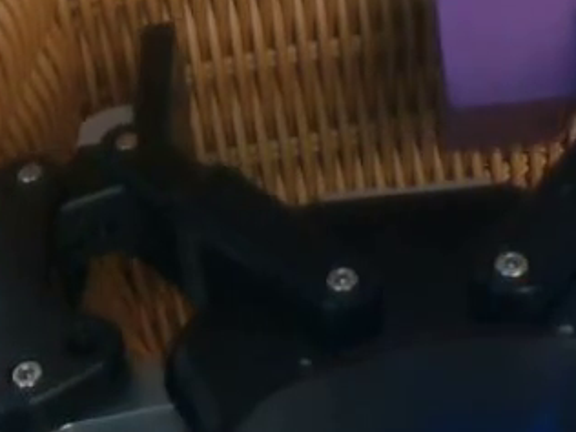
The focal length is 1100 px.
### Is the point at x=110, y=59 further away from the camera than the point at x=511, y=383? (yes/no)
yes

### Find the distance between the point at x=511, y=383 and the point at x=425, y=86. No need to be exact.
7 inches

### Length of the straight line joining the point at x=110, y=59 and the point at x=381, y=35? No need to be exact.
3 inches

